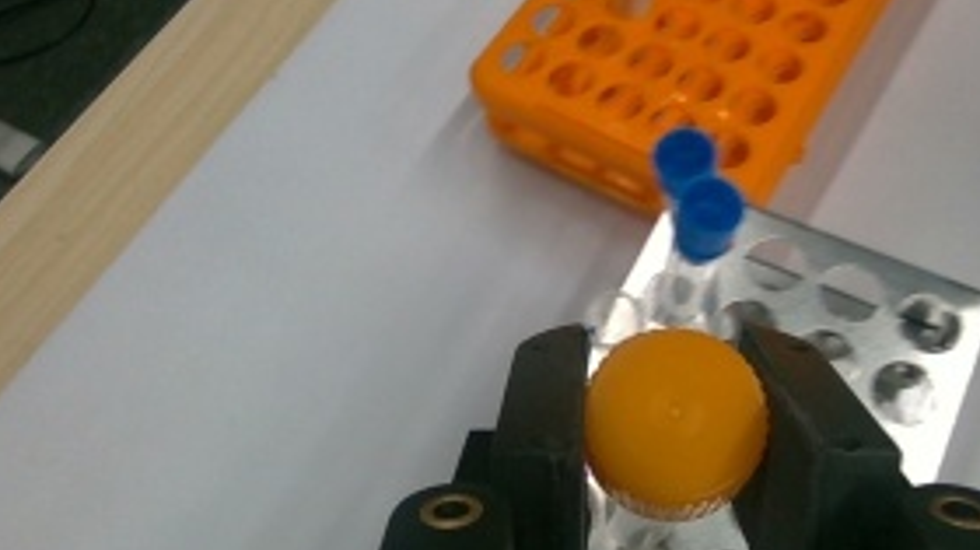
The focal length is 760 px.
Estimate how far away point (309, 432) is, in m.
0.295
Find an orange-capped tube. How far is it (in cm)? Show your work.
Pixel: (677, 422)
Edges: (677, 331), (677, 513)
Span in pixels = 513 - 331 = 182 px
True span ≈ 2.1 cm
Distance = focal length * true span / span in pixels = 760 * 2.1 / 182 = 8.8 cm
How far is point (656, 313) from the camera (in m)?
0.225
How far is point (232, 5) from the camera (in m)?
0.417
